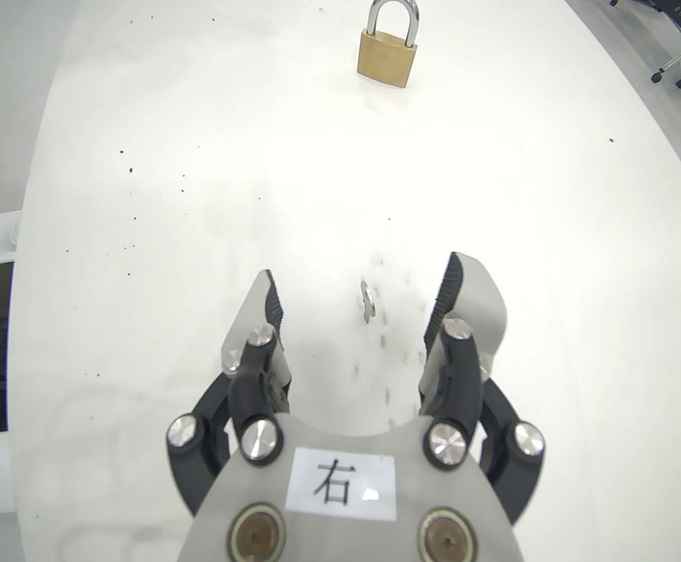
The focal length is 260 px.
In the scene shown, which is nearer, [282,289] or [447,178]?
[282,289]

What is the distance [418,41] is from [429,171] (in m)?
0.150

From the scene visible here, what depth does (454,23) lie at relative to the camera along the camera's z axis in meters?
0.243

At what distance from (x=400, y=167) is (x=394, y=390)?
5.91 inches

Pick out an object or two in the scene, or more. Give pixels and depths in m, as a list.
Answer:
- small silver key (367, 307): 0.154 m
- white table (158, 158): 0.180 m
- brass padlock (387, 63): 0.199 m

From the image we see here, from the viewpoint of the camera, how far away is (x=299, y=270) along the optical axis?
6.26 inches

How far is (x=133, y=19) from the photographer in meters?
0.231

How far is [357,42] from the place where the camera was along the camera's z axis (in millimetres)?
225

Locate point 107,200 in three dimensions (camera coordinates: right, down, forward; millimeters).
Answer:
(-174, -48, 169)

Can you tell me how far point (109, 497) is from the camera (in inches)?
4.60

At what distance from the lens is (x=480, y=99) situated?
0.212 metres

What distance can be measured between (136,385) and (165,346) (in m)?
0.027

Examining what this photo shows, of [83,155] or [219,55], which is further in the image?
[219,55]

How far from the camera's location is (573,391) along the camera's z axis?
147mm

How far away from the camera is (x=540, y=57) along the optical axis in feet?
0.777

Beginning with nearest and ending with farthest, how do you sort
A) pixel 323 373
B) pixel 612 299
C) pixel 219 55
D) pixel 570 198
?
pixel 323 373 → pixel 612 299 → pixel 570 198 → pixel 219 55

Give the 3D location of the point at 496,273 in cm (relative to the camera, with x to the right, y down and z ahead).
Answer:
(9.9, 0.4, 16.6)

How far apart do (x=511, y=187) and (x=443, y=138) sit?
0.206ft
